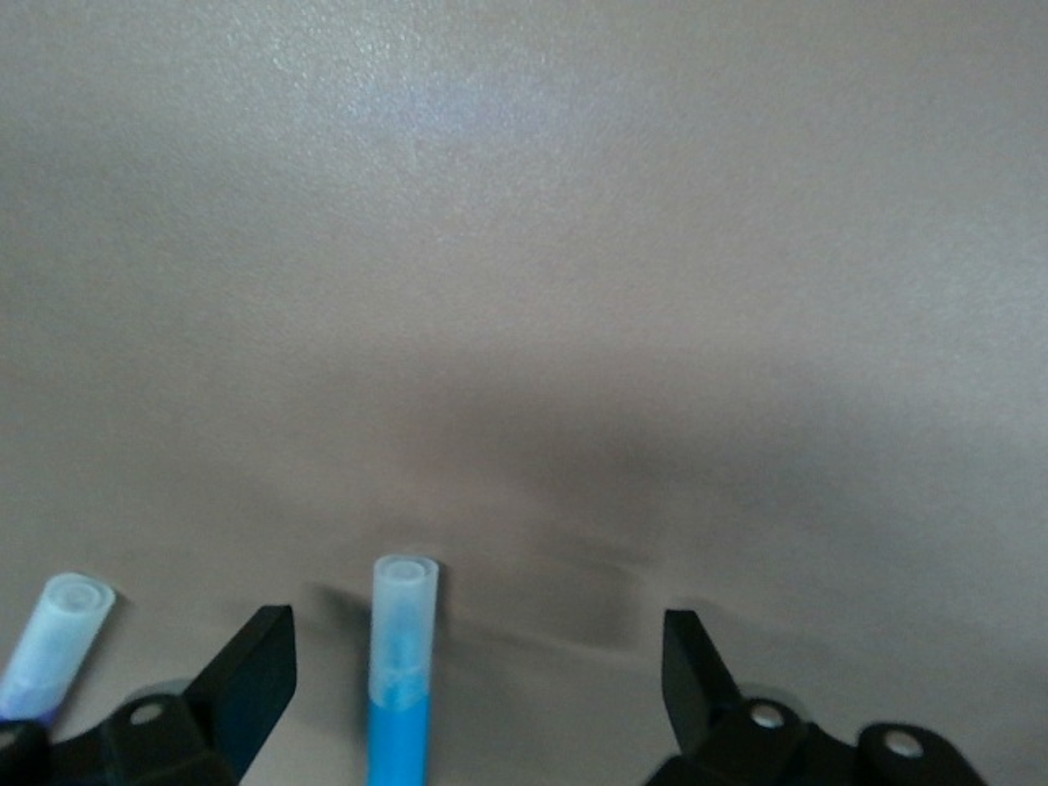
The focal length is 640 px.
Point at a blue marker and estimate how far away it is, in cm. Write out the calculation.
Pixel: (398, 672)
Opposite edges: (368, 669), (431, 673)
Size in pixels = sqrt((431 - 368)**2 + (673 - 669)**2) = 63 px
Physical size ~ 1.6 cm
Depth = focal length * physical size / size in pixels = 640 * 1.6 / 63 = 16.3 cm
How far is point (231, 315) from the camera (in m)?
0.150
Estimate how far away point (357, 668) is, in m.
0.167
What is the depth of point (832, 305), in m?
0.143
